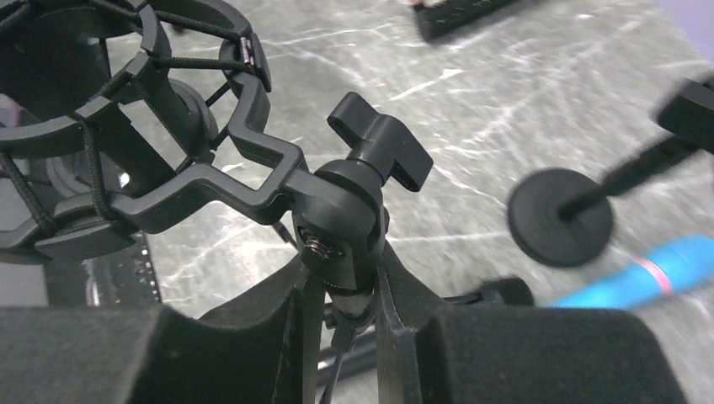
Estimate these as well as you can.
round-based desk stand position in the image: (560,219)
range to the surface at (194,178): 0.082 metres
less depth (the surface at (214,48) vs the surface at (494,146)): The surface at (494,146)
